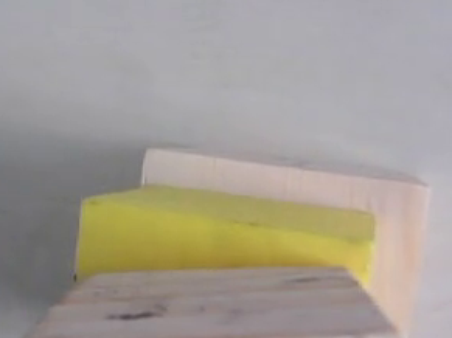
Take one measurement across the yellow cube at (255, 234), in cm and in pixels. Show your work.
Actual size ≈ 6.0 cm
Edge pixels: (80, 230), (374, 238)
Size in pixels = sqrt((374 - 80)^2 + (238 - 230)^2) = 294 px
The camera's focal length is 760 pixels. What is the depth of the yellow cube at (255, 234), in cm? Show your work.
Distance = focal length * actual size / size in pixels = 760 * 6.0 / 294 = 15.5 cm
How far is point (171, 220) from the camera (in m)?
0.16
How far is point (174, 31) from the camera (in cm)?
29.1
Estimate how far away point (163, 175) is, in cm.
21.5
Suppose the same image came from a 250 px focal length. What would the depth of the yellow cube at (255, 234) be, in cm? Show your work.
Distance = focal length * actual size / size in pixels = 250 * 6.0 / 294 = 5.1 cm
